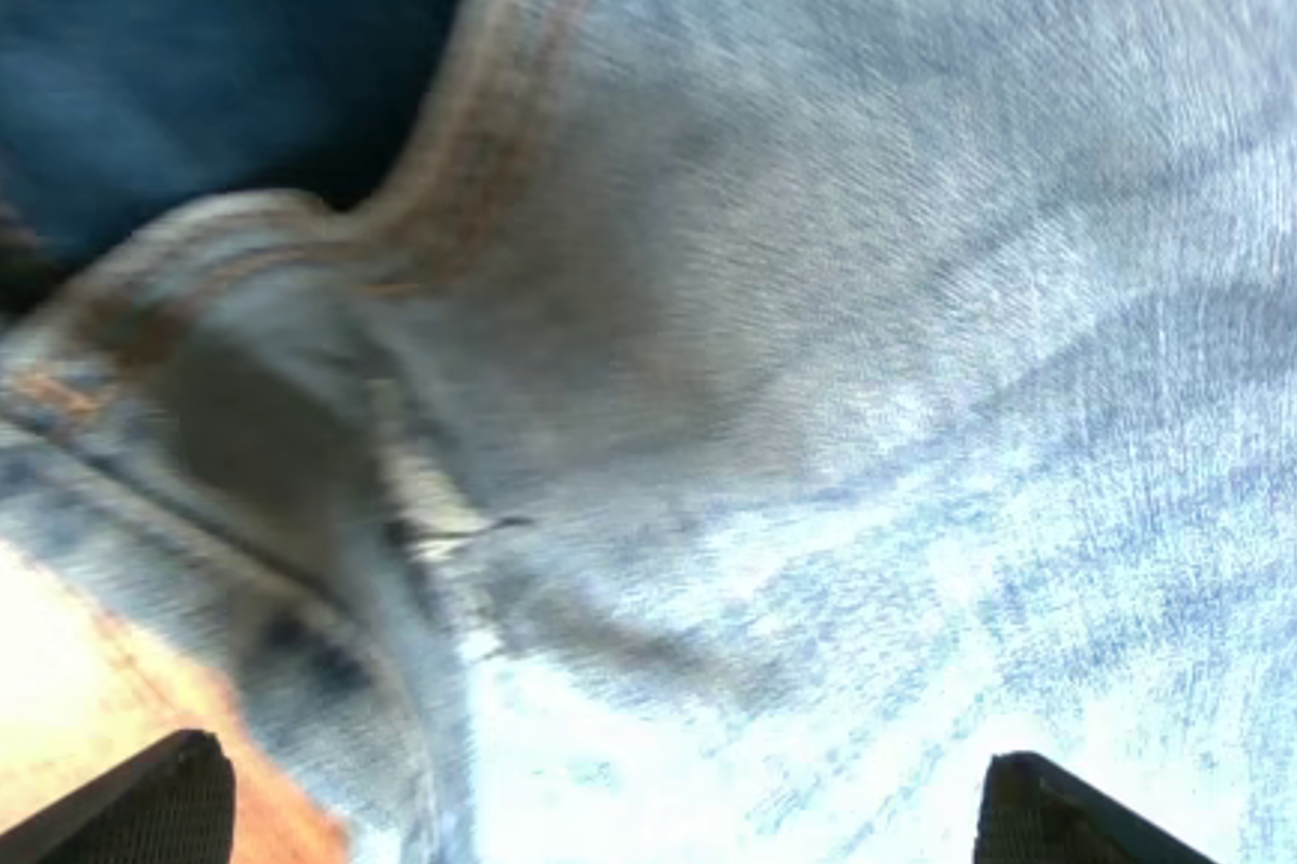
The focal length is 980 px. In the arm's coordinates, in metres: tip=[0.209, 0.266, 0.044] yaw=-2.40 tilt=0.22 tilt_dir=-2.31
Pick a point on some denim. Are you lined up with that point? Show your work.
Denim: pixel (880, 408)
Where the gripper would land: (522, 502)
Gap right in the image ≈ 0.058 m
Gap up in the image ≈ 0.011 m
Image right, in the arm's axes = (cos(yaw), sin(yaw)) = (cos(-2.40), sin(-2.40)) = (-0.737, -0.675)
Image up, in the arm's axes = (-sin(yaw), cos(yaw)) = (0.675, -0.737)
Move = gap right × image right + gap up × image up = 0.058 × (-0.737, -0.675) + 0.011 × (0.675, -0.737) = (-0.035, -0.047) m
New position = tip + move = (0.209, 0.266) + (-0.035, -0.047) = (0.174, 0.219) m
Length of the move = √((-0.035)² + (-0.047)²) = 0.059 m
Lined up (within 0.02 m)? 0.059 ≥ 0.02, so no
